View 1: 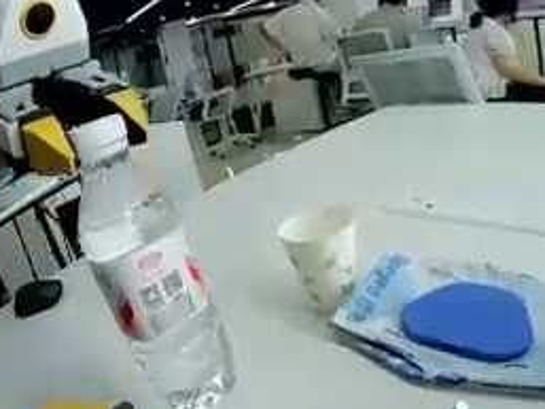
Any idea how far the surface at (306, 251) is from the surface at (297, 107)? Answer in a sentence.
They're about 4.34 m apart.
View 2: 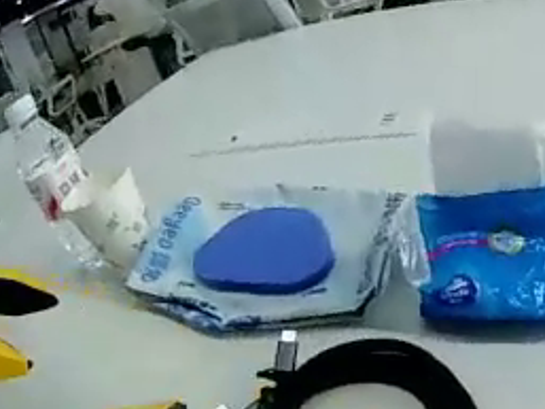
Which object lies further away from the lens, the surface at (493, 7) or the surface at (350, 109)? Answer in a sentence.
The surface at (493, 7) sits farther back.
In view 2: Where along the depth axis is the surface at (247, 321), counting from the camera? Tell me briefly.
0.28 m or so.
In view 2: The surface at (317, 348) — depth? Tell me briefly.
Looks like 0.25 m.
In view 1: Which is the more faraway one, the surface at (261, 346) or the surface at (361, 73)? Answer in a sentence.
The surface at (361, 73) lies farther out.
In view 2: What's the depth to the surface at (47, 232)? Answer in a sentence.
The camera is 0.59 m from the surface at (47, 232).
